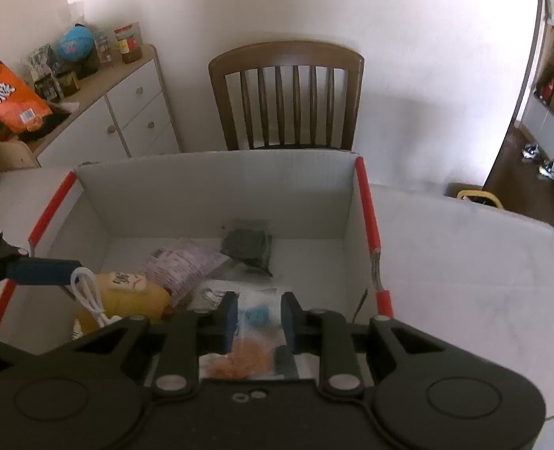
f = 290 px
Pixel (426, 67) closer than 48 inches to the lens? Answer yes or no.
yes

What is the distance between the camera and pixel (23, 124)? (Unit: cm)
44.2 centimetres

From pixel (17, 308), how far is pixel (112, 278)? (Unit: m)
0.101 metres

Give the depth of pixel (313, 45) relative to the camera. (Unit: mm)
734 millimetres

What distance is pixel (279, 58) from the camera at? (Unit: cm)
76.8 centimetres

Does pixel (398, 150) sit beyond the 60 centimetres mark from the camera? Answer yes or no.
yes

